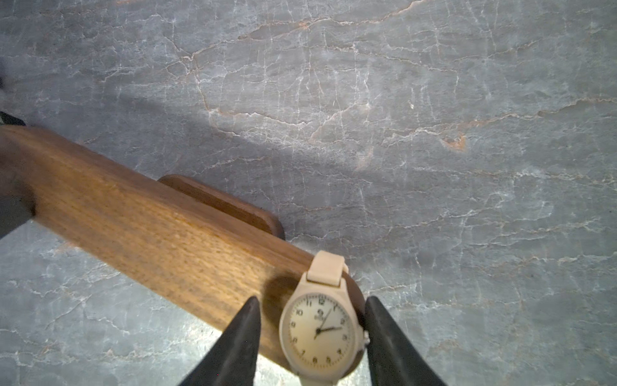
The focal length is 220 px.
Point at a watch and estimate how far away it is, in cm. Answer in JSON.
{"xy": [320, 328], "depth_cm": 7.7}
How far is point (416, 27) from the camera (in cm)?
20.1
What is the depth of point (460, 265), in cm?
16.6
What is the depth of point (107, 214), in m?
0.120
